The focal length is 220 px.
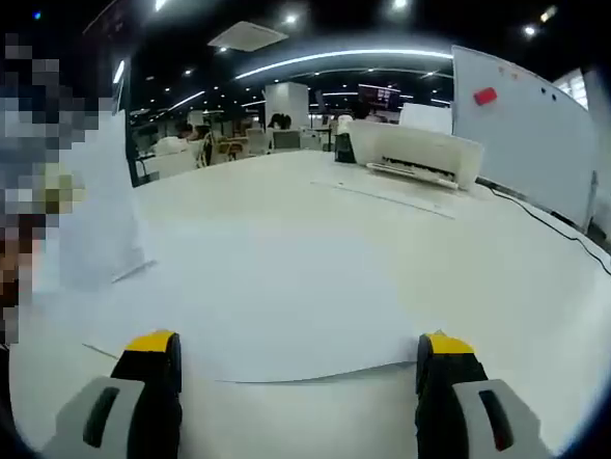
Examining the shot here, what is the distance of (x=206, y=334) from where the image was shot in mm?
114

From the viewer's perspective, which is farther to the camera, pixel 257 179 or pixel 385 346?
pixel 257 179

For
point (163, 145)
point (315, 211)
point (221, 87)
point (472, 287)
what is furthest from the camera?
point (221, 87)

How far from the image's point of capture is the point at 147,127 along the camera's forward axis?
3798 millimetres

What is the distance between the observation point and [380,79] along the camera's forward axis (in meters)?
4.03

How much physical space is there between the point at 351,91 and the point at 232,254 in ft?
18.84

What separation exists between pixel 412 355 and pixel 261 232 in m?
0.20

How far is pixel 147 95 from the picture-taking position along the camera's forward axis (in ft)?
10.73

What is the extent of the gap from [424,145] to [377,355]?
1.978 ft

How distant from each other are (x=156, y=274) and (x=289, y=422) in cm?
16.6

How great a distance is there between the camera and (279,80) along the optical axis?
4.64m

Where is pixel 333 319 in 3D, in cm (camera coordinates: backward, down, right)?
(-13.2, 5.8, 1.8)

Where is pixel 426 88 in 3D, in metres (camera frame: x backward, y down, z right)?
(-3.741, -3.323, 2.851)

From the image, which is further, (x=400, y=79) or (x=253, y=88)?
(x=253, y=88)

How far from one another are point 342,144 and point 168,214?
600 millimetres

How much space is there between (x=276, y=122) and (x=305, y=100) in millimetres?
2891

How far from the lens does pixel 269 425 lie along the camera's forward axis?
0.07 m

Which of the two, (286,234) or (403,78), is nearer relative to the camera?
(286,234)

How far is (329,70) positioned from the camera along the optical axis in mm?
4021

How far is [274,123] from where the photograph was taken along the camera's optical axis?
2.91 m

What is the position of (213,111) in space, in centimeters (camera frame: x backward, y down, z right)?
(-443.1, -290.7, -221.5)

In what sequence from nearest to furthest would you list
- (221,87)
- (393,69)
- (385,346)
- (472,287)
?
(385,346), (472,287), (393,69), (221,87)

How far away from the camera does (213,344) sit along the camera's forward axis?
0.355 feet
